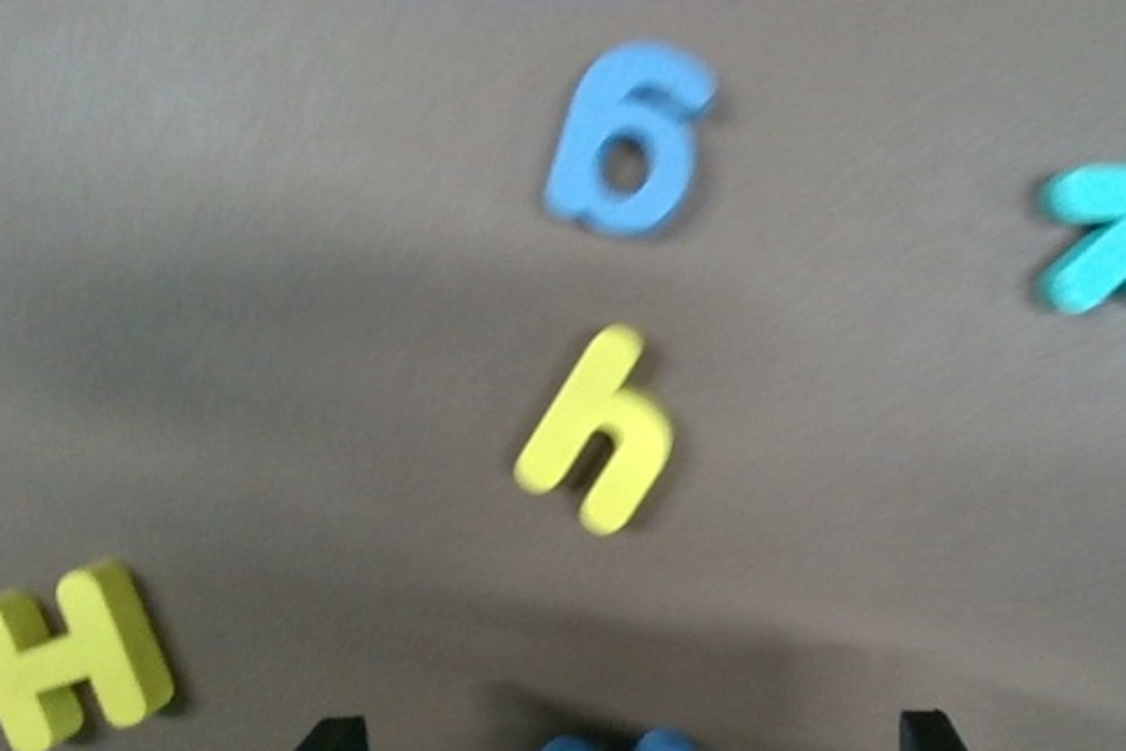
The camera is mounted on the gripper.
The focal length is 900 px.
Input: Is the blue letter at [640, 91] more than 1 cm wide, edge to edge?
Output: Yes.
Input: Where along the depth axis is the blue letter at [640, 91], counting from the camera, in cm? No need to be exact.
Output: 16 cm.
